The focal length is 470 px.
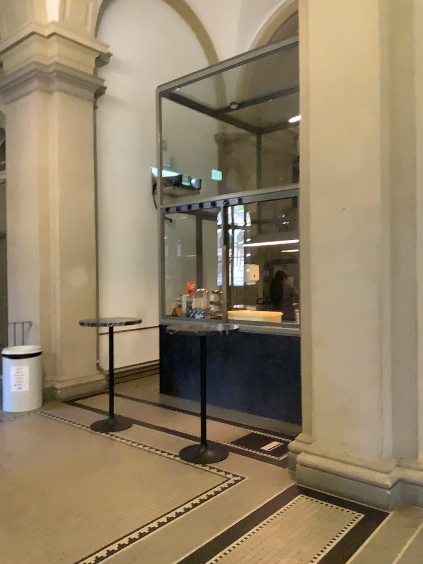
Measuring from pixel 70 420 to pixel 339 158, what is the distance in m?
3.76

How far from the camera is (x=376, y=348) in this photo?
3279 mm

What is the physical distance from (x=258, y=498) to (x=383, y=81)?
3.03 metres

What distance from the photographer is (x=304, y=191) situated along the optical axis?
3.66 metres

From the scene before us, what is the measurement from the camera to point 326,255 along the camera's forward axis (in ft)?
11.4

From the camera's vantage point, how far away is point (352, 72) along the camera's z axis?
3.34 metres

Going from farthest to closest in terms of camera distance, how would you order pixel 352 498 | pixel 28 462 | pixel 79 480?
pixel 28 462 → pixel 79 480 → pixel 352 498

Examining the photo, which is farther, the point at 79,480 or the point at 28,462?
the point at 28,462

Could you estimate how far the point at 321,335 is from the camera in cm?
349

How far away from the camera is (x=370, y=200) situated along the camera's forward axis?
129 inches

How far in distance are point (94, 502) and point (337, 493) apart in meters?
1.69

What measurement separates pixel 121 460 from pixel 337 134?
3.13m

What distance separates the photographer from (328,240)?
347 centimetres

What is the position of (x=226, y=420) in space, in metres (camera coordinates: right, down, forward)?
(0.17, 1.54, 4.98)

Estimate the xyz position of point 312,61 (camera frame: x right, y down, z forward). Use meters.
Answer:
(0.78, -1.62, 3.56)

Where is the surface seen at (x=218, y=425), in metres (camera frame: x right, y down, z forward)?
(0.08, 1.54, 4.84)

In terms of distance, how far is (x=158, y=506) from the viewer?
3154 mm

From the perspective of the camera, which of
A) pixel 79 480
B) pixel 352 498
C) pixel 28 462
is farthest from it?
pixel 28 462

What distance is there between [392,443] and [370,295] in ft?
3.47

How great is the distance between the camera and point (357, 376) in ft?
11.0

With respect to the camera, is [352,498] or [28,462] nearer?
[352,498]

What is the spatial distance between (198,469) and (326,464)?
1.02 meters
